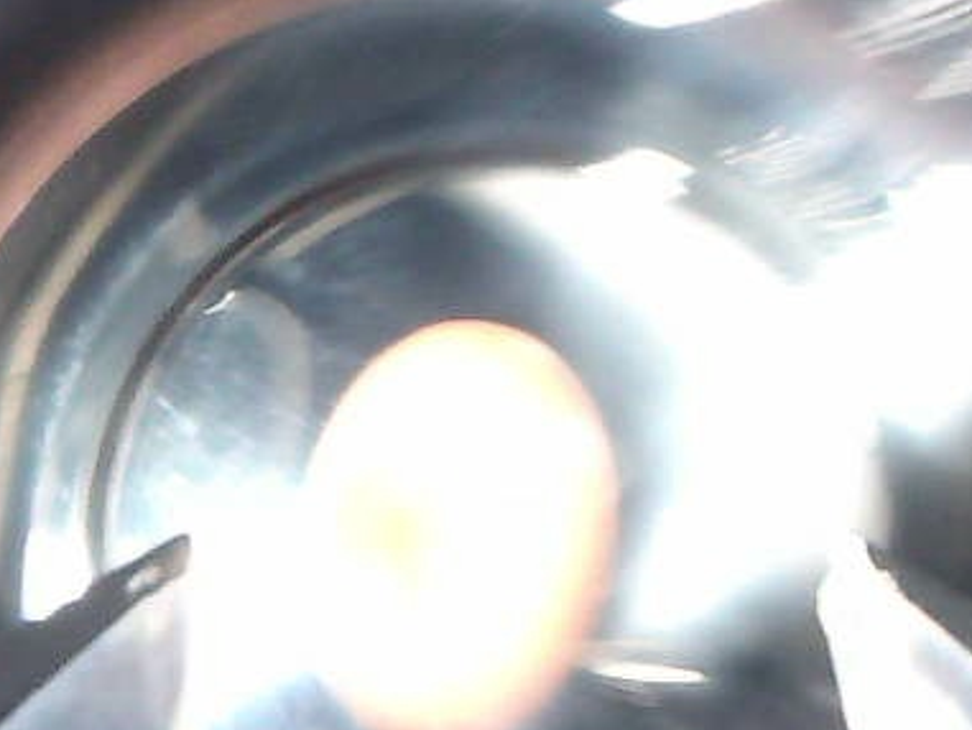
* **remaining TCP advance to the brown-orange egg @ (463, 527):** 0.068 metres.
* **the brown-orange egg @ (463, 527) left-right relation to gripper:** Left.
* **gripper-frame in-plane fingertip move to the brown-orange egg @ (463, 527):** Left 0.010 metres; down 0.035 metres.
